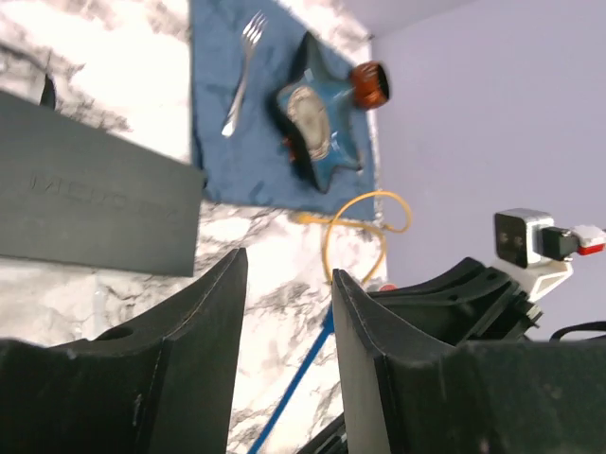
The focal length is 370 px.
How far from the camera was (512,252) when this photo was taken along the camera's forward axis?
285 millimetres

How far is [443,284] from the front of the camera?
281mm

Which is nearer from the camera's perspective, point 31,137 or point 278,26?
point 31,137

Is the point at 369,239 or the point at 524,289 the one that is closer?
the point at 524,289

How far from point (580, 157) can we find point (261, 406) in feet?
2.113

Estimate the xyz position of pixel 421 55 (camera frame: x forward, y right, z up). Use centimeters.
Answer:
(77.5, 24.5, 37.2)

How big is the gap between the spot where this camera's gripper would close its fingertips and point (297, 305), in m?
0.358

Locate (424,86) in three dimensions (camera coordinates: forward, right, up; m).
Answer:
(0.772, 0.250, 0.304)

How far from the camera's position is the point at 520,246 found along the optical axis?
0.906 ft

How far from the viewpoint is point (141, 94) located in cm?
32.4

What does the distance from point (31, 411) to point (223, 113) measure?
0.394m

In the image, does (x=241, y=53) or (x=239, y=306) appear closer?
(x=239, y=306)

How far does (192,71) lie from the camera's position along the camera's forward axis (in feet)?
1.214

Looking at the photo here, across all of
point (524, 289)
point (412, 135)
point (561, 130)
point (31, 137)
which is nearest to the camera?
point (31, 137)

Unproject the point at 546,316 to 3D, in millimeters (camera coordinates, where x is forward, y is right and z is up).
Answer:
(662, 436, -153)

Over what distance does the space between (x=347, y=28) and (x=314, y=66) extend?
250 millimetres

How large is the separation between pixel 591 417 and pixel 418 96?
0.834 metres

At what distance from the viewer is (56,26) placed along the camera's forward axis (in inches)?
10.59

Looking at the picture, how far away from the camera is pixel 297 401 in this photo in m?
0.482

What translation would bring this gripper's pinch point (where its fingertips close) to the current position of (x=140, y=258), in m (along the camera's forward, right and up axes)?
(0.136, -0.121, -0.002)

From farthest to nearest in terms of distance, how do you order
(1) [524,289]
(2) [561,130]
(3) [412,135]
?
(3) [412,135], (2) [561,130], (1) [524,289]

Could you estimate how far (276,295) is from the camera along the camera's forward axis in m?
0.463

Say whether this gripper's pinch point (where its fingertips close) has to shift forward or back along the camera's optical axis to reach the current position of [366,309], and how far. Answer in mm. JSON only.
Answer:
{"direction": "back", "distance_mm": 49}

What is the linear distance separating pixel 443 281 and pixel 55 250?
0.894 ft

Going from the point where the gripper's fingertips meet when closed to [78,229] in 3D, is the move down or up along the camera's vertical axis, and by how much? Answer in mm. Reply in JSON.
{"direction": "up", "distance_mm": 20}

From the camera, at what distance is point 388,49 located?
2.676 ft

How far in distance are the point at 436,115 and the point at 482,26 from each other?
182 millimetres
